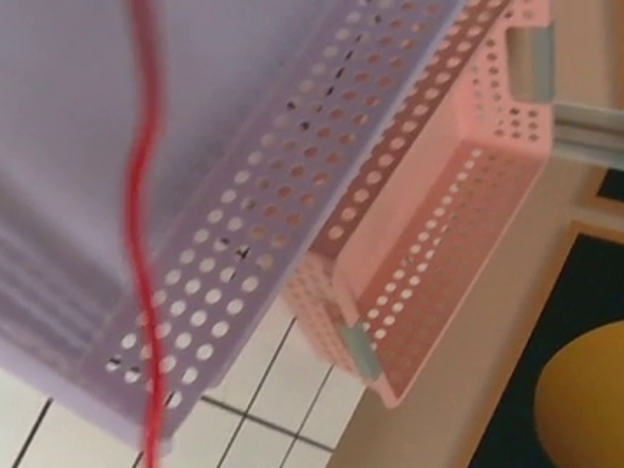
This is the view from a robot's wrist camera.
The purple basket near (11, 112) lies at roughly thirty centimetres from the camera.
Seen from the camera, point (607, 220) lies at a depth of seventy-six centimetres.
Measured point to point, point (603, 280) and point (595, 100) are eighteen centimetres apart.
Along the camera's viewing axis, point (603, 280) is seventy-three centimetres out.
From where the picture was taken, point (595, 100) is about seventy-six centimetres away.
